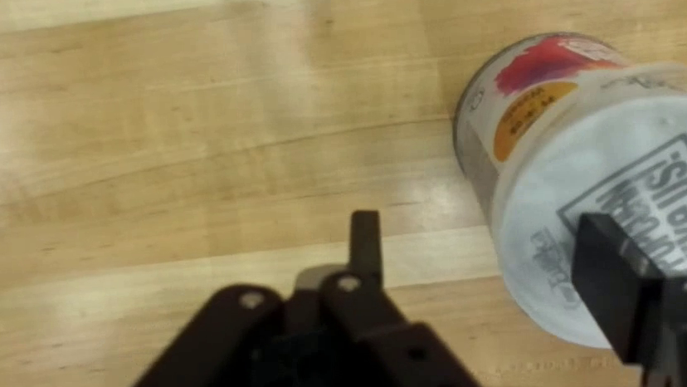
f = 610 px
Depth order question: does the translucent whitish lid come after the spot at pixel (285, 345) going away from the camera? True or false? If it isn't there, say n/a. True
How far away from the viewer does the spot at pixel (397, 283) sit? Approximately 10.9 inches
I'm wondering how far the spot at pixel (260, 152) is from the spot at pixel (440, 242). Approximately 3.5 inches
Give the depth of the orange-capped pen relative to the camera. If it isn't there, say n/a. n/a
